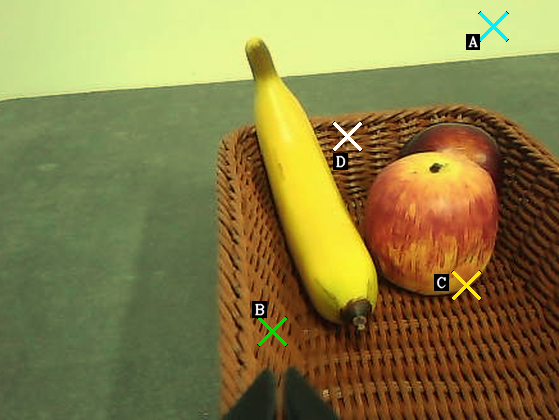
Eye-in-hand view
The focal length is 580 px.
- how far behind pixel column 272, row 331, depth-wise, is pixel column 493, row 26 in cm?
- about 46.1 centimetres
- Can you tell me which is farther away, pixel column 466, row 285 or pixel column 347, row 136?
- pixel column 347, row 136
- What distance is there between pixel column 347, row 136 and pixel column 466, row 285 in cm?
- about 14.4 centimetres
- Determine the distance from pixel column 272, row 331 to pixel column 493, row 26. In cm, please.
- about 59.6 centimetres
